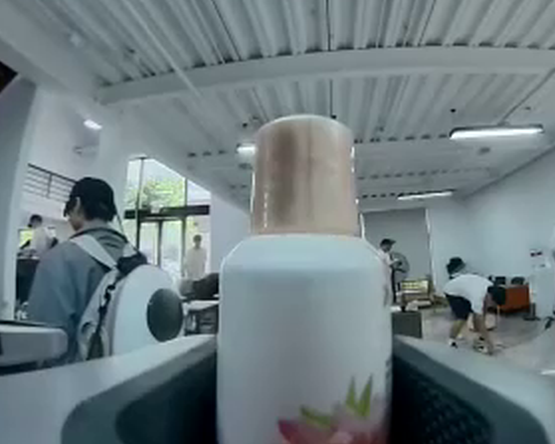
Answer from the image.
Query: Q: distance between point (92, 84) and point (438, 140)?
A. 4.1 metres B. 2.4 metres
Result: A
Query: I'd like the distance from the camera to point (420, 192).
A. 5.3 metres B. 2.7 metres
Result: A
Query: Distance of point (255, 90) from the lens?
A. 1.4 metres B. 2.6 metres C. 0.8 metres D. 4.8 metres
Result: B
Query: Check which of point (92, 84) and point (215, 134) is farther from the camera.
A. point (92, 84) B. point (215, 134)
Result: B
Query: Work out how far point (438, 140) is from the camera's viewpoint.
A. 1.8 metres B. 3.6 metres
Result: B
Query: What distance separates point (166, 88) from the camera?
A. 2.3 metres B. 1.3 metres
Result: A
Query: Could you tell me how far apart point (420, 192) and point (394, 88) really are?
A. 6.2 metres B. 3.3 metres
Result: B
Query: Kindly provide the distance between point (166, 88) and point (215, 134).
A. 2.1 metres B. 1.3 metres
Result: B
